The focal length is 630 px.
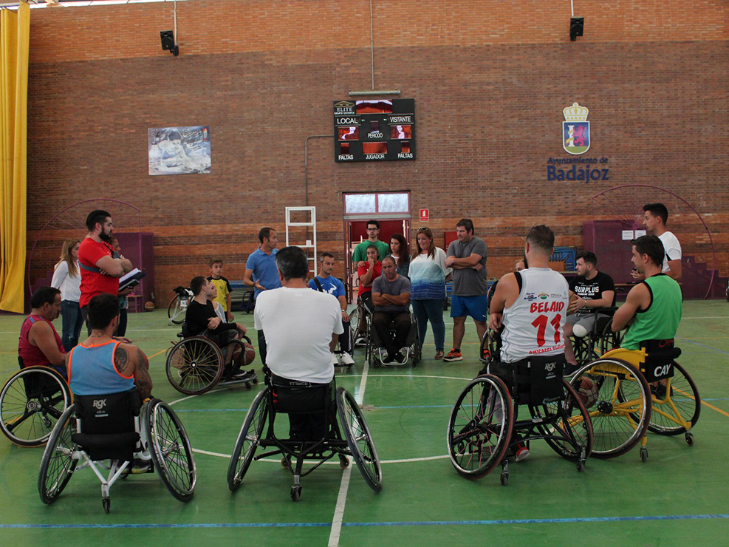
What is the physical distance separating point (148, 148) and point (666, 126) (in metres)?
12.6

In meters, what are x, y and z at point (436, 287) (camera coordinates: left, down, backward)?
(-0.86, 0.16, -7.55)

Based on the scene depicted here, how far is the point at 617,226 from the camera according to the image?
1462cm

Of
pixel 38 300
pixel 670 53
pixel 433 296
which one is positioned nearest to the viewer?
pixel 38 300

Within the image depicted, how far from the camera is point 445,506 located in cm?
334

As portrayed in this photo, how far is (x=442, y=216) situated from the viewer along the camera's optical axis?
50.3ft

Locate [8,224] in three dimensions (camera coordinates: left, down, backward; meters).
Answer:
(8.76, -1.21, -15.42)

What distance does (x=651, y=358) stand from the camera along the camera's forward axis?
4.09 meters

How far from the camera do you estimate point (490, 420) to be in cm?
369

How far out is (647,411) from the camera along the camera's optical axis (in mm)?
3834

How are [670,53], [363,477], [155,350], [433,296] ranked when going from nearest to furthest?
[363,477] < [433,296] < [155,350] < [670,53]

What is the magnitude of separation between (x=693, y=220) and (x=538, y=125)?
14.4ft

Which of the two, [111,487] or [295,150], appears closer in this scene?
[111,487]

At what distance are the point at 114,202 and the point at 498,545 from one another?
14.7 metres

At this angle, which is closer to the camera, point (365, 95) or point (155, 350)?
point (155, 350)

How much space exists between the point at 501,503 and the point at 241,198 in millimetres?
13042

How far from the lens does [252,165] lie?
15.4 metres

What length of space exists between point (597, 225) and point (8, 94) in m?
14.4

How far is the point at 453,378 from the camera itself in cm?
669

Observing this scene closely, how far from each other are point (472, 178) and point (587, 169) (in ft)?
9.01

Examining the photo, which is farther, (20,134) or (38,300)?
(20,134)

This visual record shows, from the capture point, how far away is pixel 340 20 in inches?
601

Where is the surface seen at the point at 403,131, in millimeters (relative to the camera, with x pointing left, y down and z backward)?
(-942, -3412, -15221)
